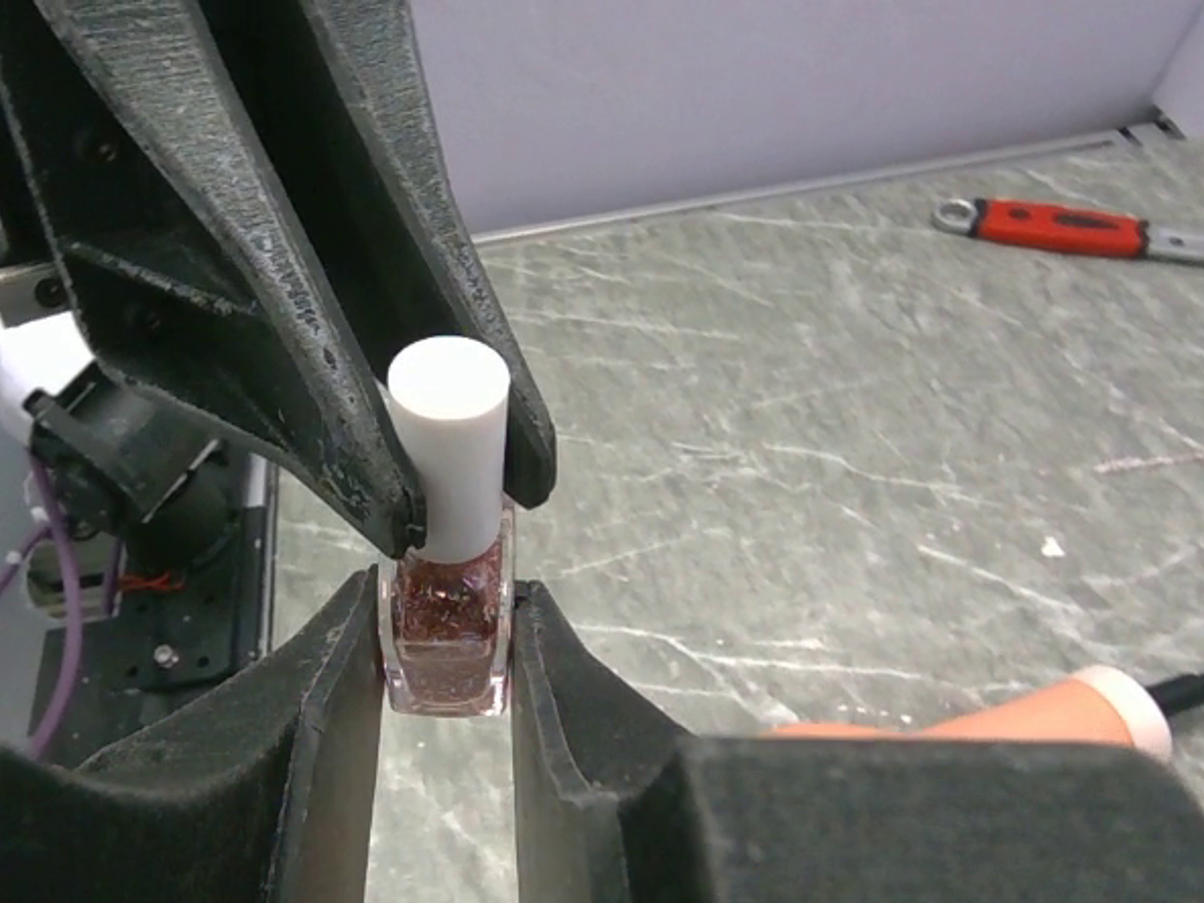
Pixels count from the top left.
| estimated width of the white cap at x=446, y=371 | 0.5 inches. |
| length (the white cap at x=446, y=371) | 1.3 inches. |
| 3D distance between the white cap at x=446, y=371 and the polish bottle at x=446, y=588 | 1.3 inches. |
